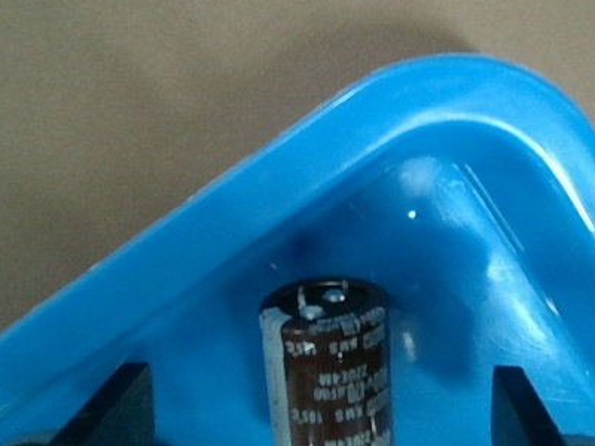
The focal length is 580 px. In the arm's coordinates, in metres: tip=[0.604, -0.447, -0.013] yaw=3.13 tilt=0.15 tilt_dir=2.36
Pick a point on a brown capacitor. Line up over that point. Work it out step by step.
Brown capacitor: pixel (332, 412)
Spot straight below the gripper: (322, 396)
Gap right in the image ≈ 0.001 m
Gap up in the image ≈ 0.018 m, after correcting for the viewing angle (in raw pixels, the point is below the landing spot)
Image right, in the arm's axes = (cos(yaw), sin(yaw)) = (cos(3.13), sin(3.13)) = (-1.000, 0.012)
Image up, in the arm's axes = (-sin(yaw), cos(yaw)) = (-0.012, -1.000)
Move = gap right * image right + gap up * image up = 0.001 * (-1.000, 0.012) + 0.018 * (-0.012, -1.000) = (-0.001, -0.018) m
New position = tip + move = (0.604, -0.447) + (-0.001, -0.018) = (0.603, -0.465) m
Distance to move = sqrt((-0.001)^2 + (-0.018)^2) = 0.018 m
Lined up to begin with (within 0.02 m)? 0.018 < 0.02, so yes
